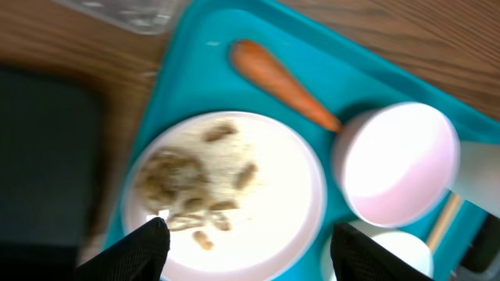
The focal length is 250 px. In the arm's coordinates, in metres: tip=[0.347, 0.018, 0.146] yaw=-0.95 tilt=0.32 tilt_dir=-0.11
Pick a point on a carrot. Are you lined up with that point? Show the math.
Carrot: pixel (285, 86)
Spot straight below the gripper: (216, 144)
Offset right in the image ≈ 0.057 m
Offset up in the image ≈ 0.053 m
Image right, in the arm's axes = (cos(yaw), sin(yaw)) = (cos(-0.95), sin(-0.95)) = (0.582, -0.813)
Image up, in the arm's axes = (-sin(yaw), cos(yaw)) = (0.813, 0.582)
Move = offset right * image right + offset up * image up = 0.057 * (0.582, -0.813) + 0.053 * (0.813, 0.582) = (0.076, -0.015) m
Target = tip + move = (0.347, 0.018) + (0.076, -0.015) = (0.423, 0.003) m
Length of the move = sqrt(0.076^2 + (-0.015)^2) = 0.077 m
Lined up (within 0.02 m)? 0.077 >= 0.02, so no
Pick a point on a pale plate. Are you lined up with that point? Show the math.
Pale plate: pixel (258, 211)
Spot straight below the gripper: (216, 144)
Offset right in the image ≈ 0.040 m
Offset up in the image ≈ -0.071 m
Image right, in the arm's axes = (cos(yaw), sin(yaw)) = (cos(-0.95), sin(-0.95)) = (0.582, -0.813)
Image up, in the arm's axes = (-sin(yaw), cos(yaw)) = (0.813, 0.582)
Move = offset right * image right + offset up * image up = 0.040 * (0.582, -0.813) + (-0.071) * (0.813, 0.582) = (-0.034, -0.074) m
Target = tip + move = (0.347, 0.018) + (-0.034, -0.074) = (0.313, -0.056) m
Length of the move = sqrt((-0.034)^2 + (-0.074)^2) = 0.081 m
Lined up (within 0.02 m)? 0.081 >= 0.02, so no
